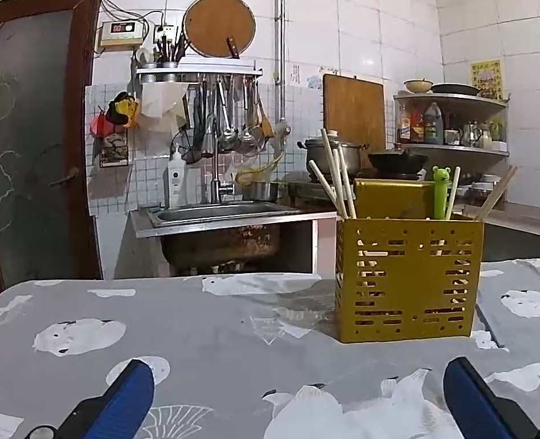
Q1. Need to know if point [180, 262] is further from the camera than point [415, 438]. (Y/N)
A1. Y

Q2. From the camera, how far is point [52, 264]?
A2. 1439 millimeters

Q3. Distance from camera: which is greater, point [444, 11] or point [285, 215]?
A3. Point [444, 11]

Q4. I need the actual distance from point [415, 438] to point [52, 264], not the on-screen one.
A4. 1684 millimeters

Q5. Of point [27, 398] and point [359, 315], is the latter farther from the camera? (Y/N)
A5. Y

